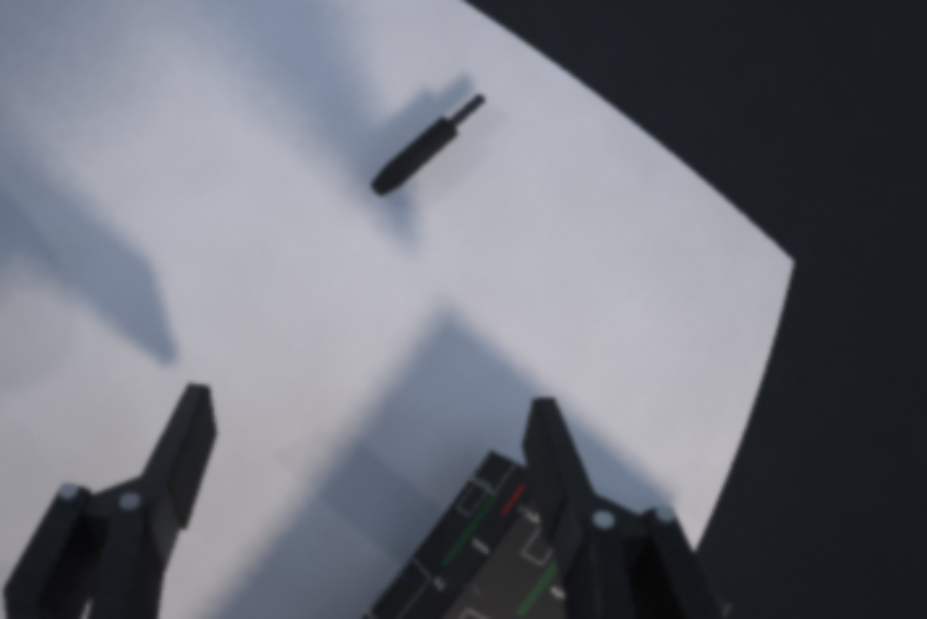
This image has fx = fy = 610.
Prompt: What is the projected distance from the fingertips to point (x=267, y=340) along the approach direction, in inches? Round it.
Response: 1 in along the approach axis.

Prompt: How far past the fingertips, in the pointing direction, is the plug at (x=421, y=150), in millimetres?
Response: 64 mm ahead.

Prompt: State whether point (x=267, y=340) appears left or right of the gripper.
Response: My answer: left.

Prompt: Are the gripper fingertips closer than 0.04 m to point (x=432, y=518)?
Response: No.

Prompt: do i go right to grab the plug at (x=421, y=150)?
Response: Yes.

